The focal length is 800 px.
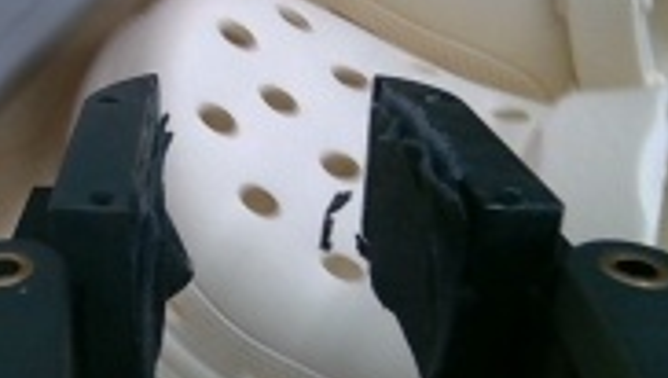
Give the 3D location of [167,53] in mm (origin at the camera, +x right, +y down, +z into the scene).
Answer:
(-41, -33, 191)

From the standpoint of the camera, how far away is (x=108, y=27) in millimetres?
260

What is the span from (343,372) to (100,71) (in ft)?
0.31

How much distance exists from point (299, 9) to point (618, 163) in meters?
0.09

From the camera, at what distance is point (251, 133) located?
191mm

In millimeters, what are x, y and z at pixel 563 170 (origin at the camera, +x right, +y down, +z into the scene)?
(49, -5, 188)

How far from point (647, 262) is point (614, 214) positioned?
106 mm

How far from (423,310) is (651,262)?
0.02 metres

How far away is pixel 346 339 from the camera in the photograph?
187 mm

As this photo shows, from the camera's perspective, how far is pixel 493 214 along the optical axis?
7.8 centimetres

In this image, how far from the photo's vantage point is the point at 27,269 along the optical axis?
69 mm

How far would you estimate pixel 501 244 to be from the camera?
80 millimetres

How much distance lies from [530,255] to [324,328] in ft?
0.37

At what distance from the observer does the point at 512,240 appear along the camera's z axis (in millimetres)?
80

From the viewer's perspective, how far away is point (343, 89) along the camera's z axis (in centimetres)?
20.7

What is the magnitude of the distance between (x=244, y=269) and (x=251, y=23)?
64 mm

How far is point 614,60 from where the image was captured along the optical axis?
8.70 inches

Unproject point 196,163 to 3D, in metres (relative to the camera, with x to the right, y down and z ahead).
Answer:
(-0.033, -0.006, 0.184)
